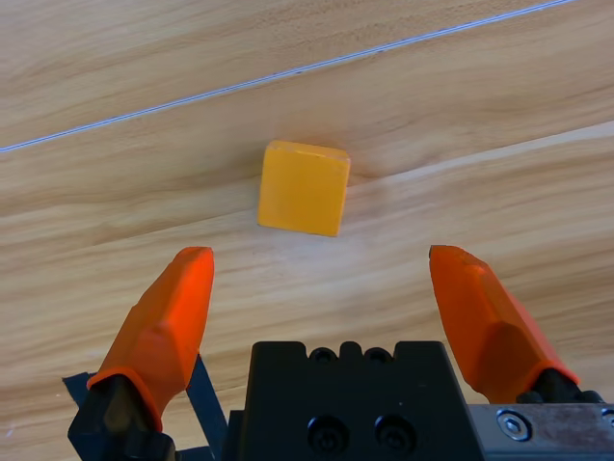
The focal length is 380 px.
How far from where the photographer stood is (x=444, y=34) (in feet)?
0.63

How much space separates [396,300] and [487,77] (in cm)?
13.7

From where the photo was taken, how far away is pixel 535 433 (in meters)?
0.07

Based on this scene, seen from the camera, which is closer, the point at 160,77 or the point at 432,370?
the point at 432,370

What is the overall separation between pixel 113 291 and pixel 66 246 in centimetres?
3.9

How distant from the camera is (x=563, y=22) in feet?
0.62

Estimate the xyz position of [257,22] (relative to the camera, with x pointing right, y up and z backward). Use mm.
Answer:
(-25, 105, -192)

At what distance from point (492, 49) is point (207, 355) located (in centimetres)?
24.9

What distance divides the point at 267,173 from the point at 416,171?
90 mm

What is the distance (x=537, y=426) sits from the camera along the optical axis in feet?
0.23

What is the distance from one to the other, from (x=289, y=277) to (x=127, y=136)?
123mm

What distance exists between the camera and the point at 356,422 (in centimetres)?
6.5

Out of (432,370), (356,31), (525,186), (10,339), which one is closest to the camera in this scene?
(432,370)

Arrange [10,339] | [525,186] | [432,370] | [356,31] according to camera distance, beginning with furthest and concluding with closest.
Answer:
[10,339] > [525,186] > [356,31] > [432,370]

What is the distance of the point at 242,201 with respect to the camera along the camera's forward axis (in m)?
0.22

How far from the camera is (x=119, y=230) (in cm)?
22.8

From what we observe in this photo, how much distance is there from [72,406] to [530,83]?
1.188 ft

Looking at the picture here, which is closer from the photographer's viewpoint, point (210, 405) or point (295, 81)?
point (295, 81)

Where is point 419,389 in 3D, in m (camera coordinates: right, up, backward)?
(0.022, -0.030, -0.071)

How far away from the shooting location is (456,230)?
8.87 inches

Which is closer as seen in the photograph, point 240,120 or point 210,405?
point 240,120

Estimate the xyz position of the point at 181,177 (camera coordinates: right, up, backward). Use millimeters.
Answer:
(-72, 30, -217)

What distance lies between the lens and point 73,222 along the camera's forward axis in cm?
22.6
